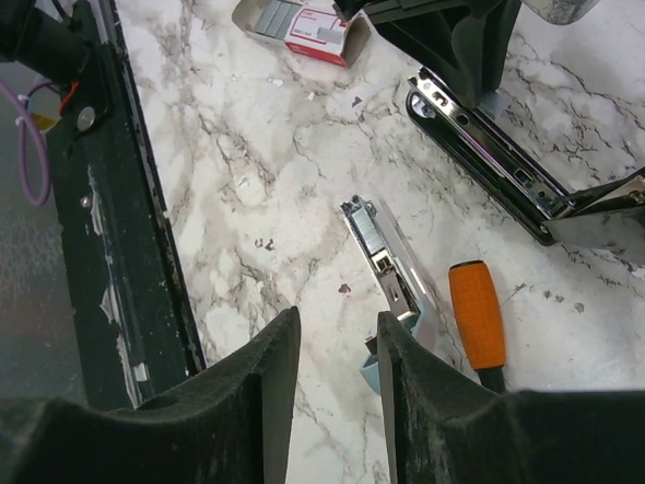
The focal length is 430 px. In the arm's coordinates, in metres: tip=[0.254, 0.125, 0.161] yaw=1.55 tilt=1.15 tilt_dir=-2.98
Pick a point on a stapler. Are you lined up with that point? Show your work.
Stapler: at (642, 216)
Spot straight below the gripper: (434, 344)
Gap right in the picture ≈ 0.097 m
Gap up in the picture ≈ 0.024 m
Picture right, in the arm's axes = (cos(yaw), sin(yaw)) = (cos(1.55), sin(1.55)) = (0.021, 1.000)
Picture up, in the arm's axes = (-sin(yaw), cos(yaw)) = (-1.000, 0.021)
Move = gap right * picture right + gap up * picture up = 0.097 * (0.021, 1.000) + 0.024 * (-1.000, 0.021) = (-0.022, 0.098) m
Goal = tip + move = (0.254, 0.125) + (-0.022, 0.098) = (0.232, 0.223) m
Distance to move = sqrt((-0.022)^2 + 0.098^2) = 0.100 m
Lined up (within 0.02 m)? 0.100 >= 0.02, so no
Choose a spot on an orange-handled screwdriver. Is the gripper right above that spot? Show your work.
Orange-handled screwdriver: at (475, 300)
Spot straight below the gripper: (434, 344)
Gap right in the picture ≈ 0.033 m
Gap up in the picture ≈ 0.023 m
Picture right, in the arm's axes = (cos(yaw), sin(yaw)) = (cos(1.55), sin(1.55)) = (0.021, 1.000)
Picture up, in the arm's axes = (-sin(yaw), cos(yaw)) = (-1.000, 0.021)
Move = gap right * picture right + gap up * picture up = 0.033 * (0.021, 1.000) + 0.023 * (-1.000, 0.021) = (-0.022, 0.033) m
Goal = tip + move = (0.254, 0.125) + (-0.022, 0.033) = (0.232, 0.158) m
Distance to move = sqrt((-0.022)^2 + 0.033^2) = 0.040 m
Lined up (within 0.02 m)? 0.040 >= 0.02, so no
